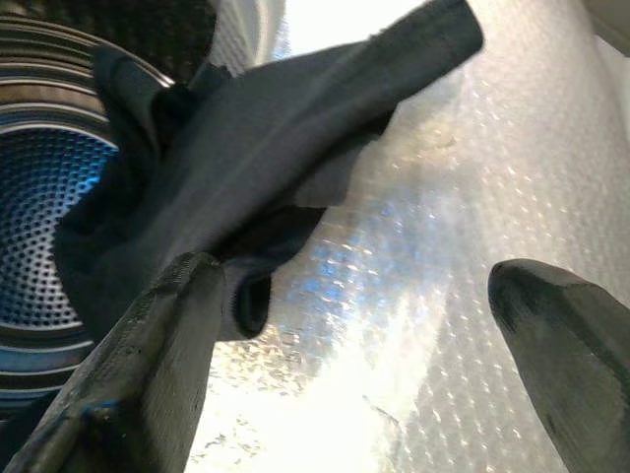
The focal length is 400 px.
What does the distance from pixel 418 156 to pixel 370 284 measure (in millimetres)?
68

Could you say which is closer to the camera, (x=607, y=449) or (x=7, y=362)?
(x=607, y=449)

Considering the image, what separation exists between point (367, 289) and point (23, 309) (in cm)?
63.5

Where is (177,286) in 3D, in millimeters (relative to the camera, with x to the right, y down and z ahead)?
(-27, 10, 76)

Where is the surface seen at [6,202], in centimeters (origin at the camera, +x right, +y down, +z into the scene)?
(-48.8, -5.2, 62.0)

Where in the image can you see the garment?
(246, 137)

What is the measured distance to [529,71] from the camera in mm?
229

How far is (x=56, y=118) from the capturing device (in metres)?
0.648

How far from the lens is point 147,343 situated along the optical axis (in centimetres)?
6.3

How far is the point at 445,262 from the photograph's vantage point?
0.190m

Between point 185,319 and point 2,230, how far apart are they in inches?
27.90

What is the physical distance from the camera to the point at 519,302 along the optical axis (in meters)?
0.089

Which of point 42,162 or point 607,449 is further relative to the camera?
point 42,162

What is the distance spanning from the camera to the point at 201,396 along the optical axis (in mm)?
83

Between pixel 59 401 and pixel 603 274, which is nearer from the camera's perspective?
pixel 59 401

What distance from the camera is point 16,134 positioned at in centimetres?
63.6

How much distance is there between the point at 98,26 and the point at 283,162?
0.586 meters

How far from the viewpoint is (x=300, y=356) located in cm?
18.7
